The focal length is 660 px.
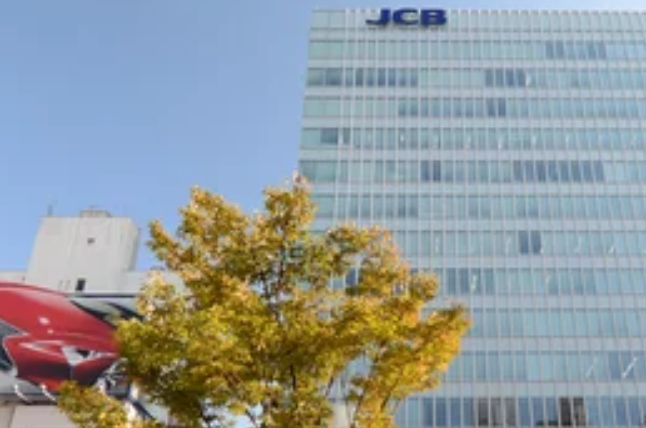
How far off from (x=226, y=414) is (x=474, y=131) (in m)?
57.2

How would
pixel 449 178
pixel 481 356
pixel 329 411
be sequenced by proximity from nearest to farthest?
pixel 329 411 → pixel 481 356 → pixel 449 178

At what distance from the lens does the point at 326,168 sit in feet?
207

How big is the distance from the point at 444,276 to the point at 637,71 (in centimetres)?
3160

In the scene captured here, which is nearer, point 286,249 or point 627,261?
point 286,249

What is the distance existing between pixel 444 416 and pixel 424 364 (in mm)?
40590

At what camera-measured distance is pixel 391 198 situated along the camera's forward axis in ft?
197

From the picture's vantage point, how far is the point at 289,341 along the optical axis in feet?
31.1

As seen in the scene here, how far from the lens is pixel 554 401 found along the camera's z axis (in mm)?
47431

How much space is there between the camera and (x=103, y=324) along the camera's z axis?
58.5 meters

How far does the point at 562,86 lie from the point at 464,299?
2645 centimetres

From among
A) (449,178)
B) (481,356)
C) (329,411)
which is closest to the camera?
(329,411)

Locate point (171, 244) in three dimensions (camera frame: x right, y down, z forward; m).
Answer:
(-2.33, 0.54, 11.05)

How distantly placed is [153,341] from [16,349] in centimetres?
5412

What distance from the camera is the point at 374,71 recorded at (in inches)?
2757

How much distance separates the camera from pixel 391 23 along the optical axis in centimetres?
7466

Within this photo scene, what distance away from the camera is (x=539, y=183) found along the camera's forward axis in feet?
194

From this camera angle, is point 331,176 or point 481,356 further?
point 331,176

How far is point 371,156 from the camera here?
63.1m

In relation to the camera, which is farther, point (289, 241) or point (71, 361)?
point (71, 361)

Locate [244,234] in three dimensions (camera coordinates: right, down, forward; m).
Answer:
(-1.18, 0.37, 10.87)

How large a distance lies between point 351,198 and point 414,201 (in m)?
5.69

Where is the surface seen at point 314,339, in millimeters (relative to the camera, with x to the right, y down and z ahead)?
(-89, 1816, 9421)
